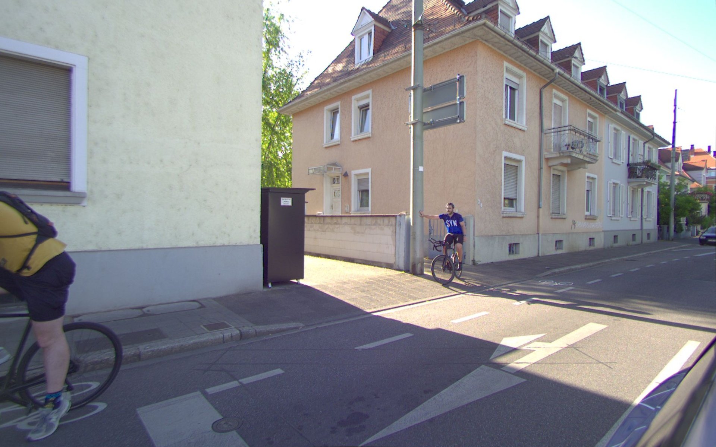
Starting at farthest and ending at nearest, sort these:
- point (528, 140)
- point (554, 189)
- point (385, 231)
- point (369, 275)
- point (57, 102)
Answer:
point (554, 189), point (528, 140), point (385, 231), point (369, 275), point (57, 102)

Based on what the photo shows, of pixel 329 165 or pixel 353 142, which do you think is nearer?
pixel 353 142

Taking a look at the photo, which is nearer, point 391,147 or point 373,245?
point 373,245

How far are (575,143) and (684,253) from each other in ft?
28.8

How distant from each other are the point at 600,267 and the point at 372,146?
30.8 ft

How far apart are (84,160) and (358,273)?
5846 mm

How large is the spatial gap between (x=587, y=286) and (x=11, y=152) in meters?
11.1

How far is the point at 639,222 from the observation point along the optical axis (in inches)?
976

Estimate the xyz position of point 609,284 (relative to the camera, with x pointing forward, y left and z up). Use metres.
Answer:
(8.98, -6.23, -1.53)

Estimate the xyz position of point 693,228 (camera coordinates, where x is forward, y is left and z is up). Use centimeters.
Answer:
(3871, -3561, -99)

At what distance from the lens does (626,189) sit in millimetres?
22613

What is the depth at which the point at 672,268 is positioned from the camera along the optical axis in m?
12.1

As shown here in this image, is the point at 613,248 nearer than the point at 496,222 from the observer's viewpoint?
No

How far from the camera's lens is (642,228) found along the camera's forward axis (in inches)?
990

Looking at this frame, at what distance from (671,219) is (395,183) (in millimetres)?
31883

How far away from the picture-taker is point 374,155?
1578cm

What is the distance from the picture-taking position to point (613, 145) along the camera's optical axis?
68.6 ft

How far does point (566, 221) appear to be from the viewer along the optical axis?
16892 mm

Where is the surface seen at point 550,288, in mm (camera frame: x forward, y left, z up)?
(8472, -4520, -1517)

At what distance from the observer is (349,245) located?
38.4 feet

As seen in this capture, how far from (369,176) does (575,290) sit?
9.47 metres

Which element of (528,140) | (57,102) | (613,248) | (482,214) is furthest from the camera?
(613,248)

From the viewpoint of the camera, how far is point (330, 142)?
1812 centimetres
